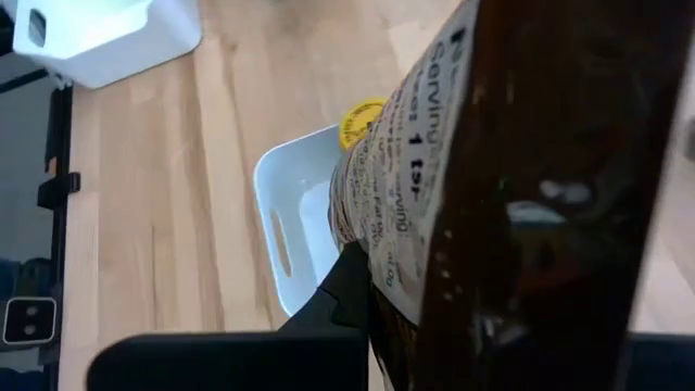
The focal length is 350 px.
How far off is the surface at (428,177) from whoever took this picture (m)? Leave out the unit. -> 0.061
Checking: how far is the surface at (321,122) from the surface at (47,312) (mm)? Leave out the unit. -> 341
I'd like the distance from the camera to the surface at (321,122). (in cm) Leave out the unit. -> 37.4
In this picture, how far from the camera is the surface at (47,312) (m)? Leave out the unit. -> 0.354
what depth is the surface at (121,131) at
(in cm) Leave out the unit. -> 43.3
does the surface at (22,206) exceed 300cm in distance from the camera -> No
